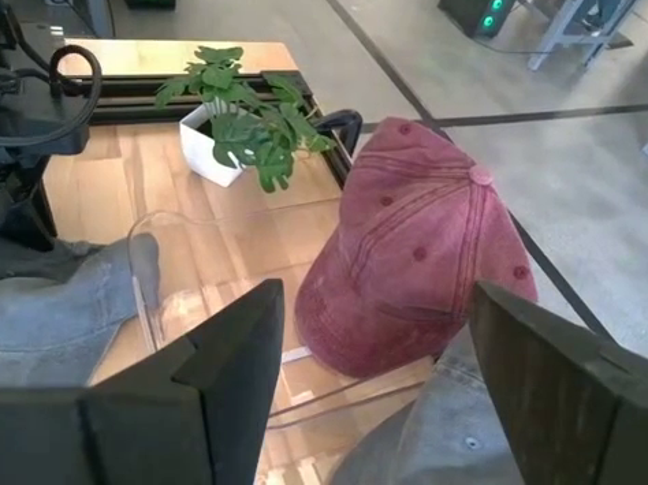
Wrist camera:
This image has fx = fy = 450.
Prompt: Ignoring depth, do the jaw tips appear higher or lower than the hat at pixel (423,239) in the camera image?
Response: Lower.

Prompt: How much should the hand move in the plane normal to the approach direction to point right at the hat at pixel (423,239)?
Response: 5.1 cm to the right; 5.4 cm down.

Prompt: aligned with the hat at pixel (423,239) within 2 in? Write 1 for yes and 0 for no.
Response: 0

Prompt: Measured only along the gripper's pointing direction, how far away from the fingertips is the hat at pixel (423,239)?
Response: 19.5 cm.

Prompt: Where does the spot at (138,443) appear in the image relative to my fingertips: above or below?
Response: Below.

